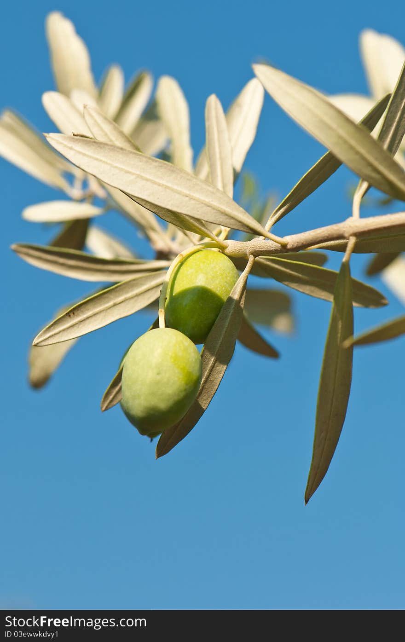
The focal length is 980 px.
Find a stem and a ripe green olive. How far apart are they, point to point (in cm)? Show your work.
Stem: at (171, 271), depth: about 21.4 cm
Ripe green olive: at (159, 380), depth: about 19.6 cm
Offset across the image: about 2.3 cm
Depth offset = 21.4 - 19.6 = 1.8 cm
Straight-line distance = sqrt(offset across the image^2 + depth offset^2) = sqrt(2.3^2 + 1.8^2) = 2.9 cm
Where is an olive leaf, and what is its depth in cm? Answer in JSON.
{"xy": [333, 383], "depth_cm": 19.7}
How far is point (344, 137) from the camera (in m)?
0.184
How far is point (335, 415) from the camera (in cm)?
19.8
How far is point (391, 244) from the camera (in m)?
0.207
